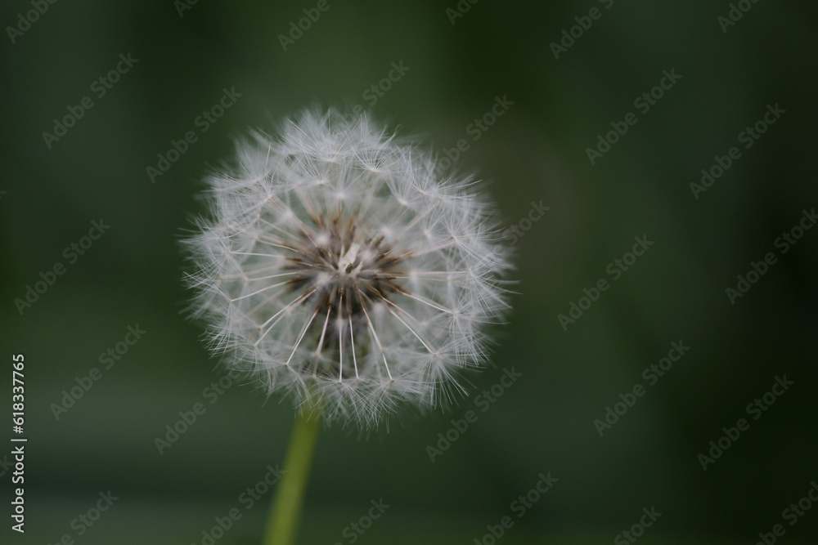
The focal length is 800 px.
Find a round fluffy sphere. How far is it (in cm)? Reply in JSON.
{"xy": [348, 270], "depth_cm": 10.2}
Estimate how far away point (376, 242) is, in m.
0.106
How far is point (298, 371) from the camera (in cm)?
10.5
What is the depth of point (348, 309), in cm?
10.3
